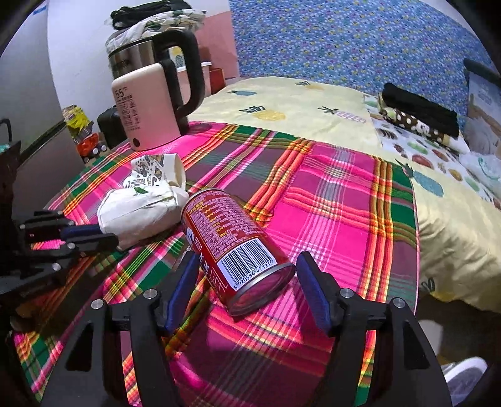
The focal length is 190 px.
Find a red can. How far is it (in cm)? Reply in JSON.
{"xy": [246, 269], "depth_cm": 9.9}
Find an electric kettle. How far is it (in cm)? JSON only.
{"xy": [145, 86], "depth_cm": 24.7}
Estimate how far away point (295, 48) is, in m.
0.86
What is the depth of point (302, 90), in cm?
84.6
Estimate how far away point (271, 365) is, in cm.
9.6
